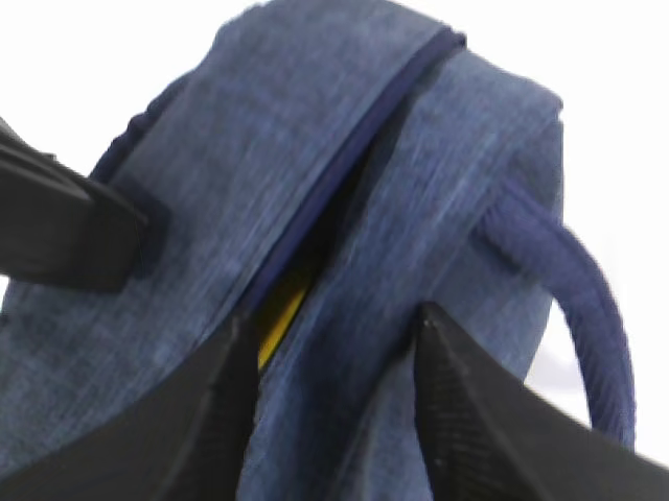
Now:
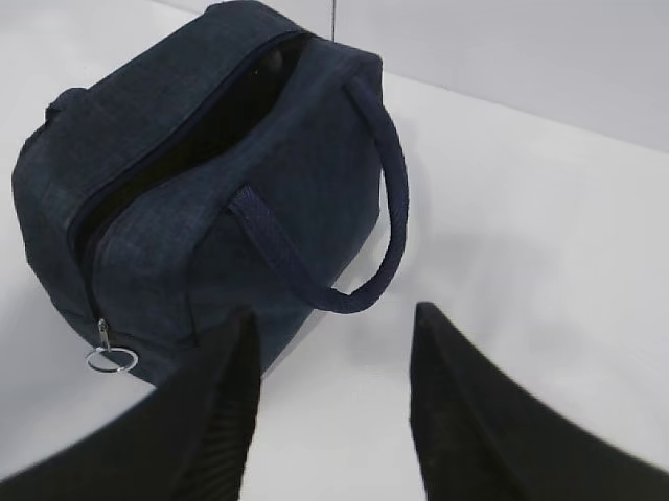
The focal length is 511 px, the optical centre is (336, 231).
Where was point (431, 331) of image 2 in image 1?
on the gripper
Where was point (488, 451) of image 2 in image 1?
on the gripper
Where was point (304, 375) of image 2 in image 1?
out of view
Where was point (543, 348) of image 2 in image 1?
out of view
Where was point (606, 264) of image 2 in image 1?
out of view
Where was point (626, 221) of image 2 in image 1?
out of view
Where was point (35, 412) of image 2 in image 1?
out of view
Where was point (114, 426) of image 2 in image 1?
on the gripper
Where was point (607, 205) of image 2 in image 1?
out of view
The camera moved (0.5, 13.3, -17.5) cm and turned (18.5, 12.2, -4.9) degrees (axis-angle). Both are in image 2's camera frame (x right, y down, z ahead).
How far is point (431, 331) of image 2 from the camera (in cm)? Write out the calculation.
In image 1: it moves with the camera, so can't triangulate
Depth ≈ 10.2 cm
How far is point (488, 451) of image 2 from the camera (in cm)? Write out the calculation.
In image 1: it moves with the camera, so can't triangulate
Depth ≈ 6.6 cm
